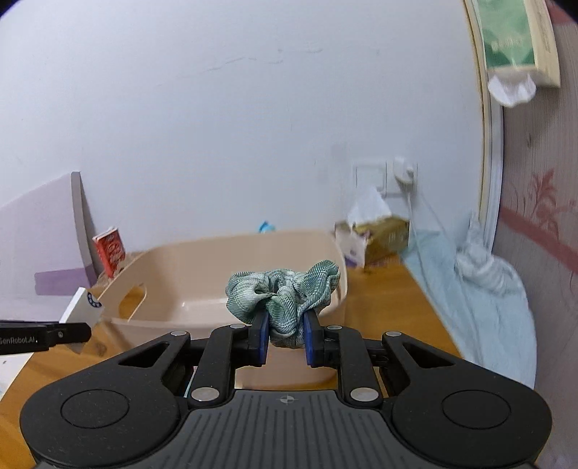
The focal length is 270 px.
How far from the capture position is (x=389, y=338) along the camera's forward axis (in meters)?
0.086

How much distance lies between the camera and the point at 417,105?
52.7 centimetres

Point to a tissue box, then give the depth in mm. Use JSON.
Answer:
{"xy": [383, 234], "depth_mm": 494}

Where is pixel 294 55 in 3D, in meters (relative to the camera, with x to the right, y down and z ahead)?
(0.018, -0.451, 0.493)

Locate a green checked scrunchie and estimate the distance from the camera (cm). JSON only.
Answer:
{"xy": [285, 292], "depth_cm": 13.5}

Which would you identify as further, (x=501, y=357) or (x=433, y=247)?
(x=433, y=247)

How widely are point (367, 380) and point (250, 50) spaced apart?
0.666 m

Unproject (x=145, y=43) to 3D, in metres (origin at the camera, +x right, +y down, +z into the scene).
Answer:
(-0.365, -0.541, 0.462)

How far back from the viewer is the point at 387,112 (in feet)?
1.782

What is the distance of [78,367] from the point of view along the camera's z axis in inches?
12.20

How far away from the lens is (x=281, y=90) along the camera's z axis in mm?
533

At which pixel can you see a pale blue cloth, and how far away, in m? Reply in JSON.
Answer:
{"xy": [484, 299], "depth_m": 0.449}

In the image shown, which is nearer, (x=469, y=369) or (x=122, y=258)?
(x=469, y=369)

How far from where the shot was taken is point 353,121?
22.05 inches

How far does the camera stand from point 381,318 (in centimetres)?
37.0

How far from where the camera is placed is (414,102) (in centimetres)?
52.5

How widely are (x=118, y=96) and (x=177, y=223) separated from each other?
1.333ft

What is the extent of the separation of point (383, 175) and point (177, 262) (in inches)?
19.71

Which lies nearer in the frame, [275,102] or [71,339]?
[71,339]

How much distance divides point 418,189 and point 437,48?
0.393 meters
